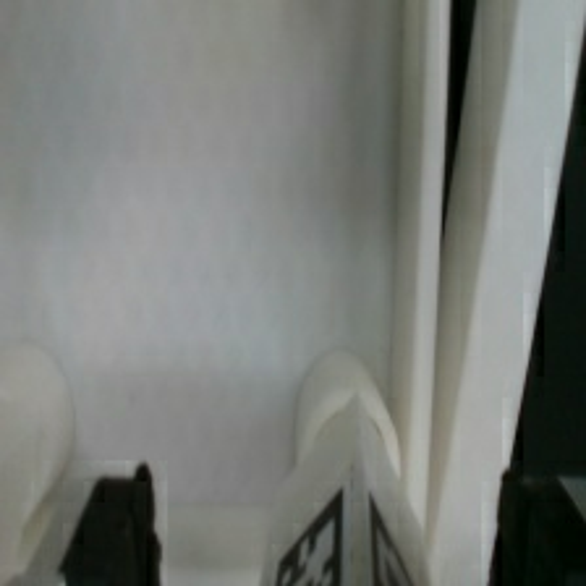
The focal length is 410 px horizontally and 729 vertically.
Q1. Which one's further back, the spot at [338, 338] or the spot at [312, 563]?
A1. the spot at [338, 338]

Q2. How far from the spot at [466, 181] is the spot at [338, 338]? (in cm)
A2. 5.2 centimetres

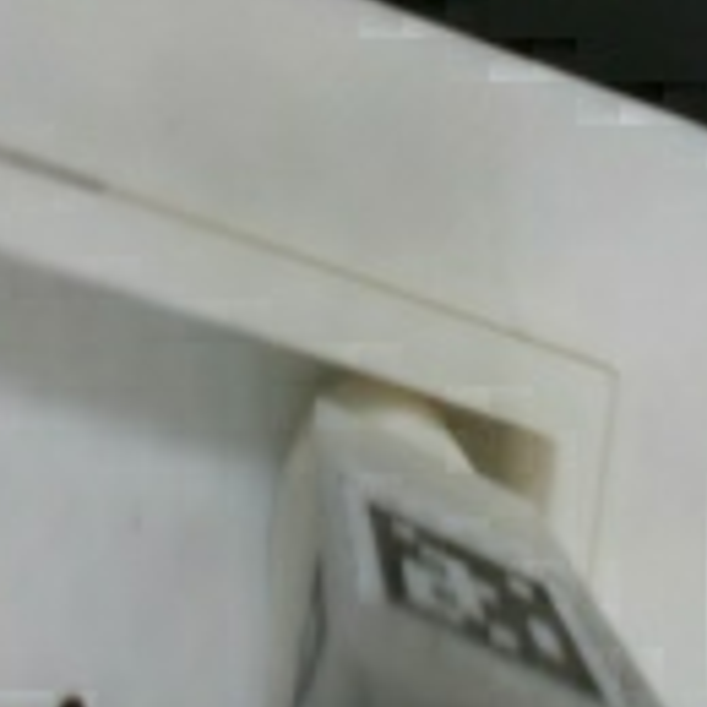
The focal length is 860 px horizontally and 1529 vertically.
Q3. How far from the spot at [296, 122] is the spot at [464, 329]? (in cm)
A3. 2.7 centimetres

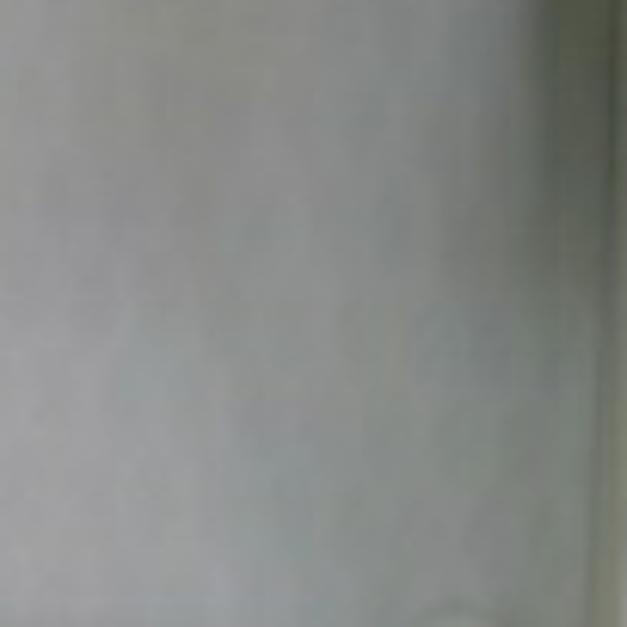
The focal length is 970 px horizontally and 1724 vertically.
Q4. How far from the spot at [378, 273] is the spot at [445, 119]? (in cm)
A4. 1.6 centimetres

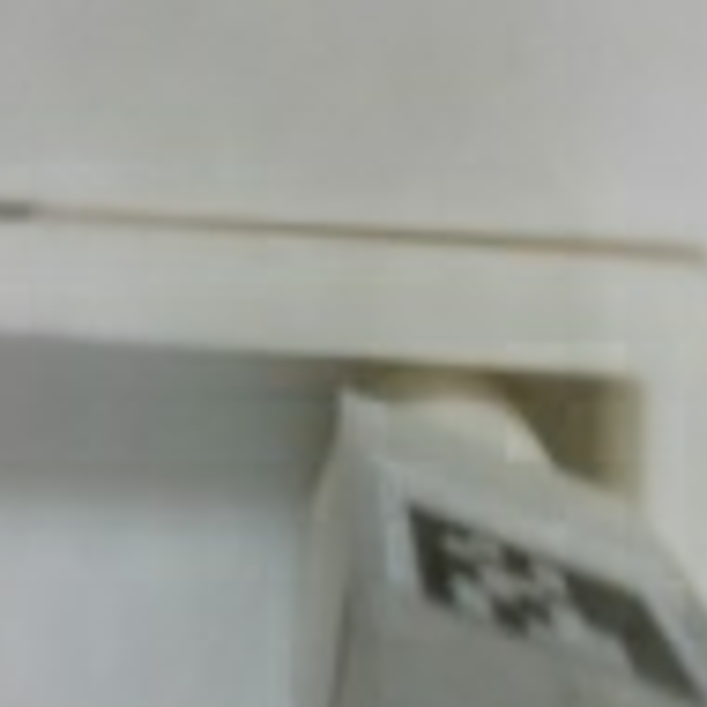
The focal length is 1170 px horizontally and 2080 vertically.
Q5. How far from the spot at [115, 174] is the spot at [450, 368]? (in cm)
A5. 3.5 centimetres

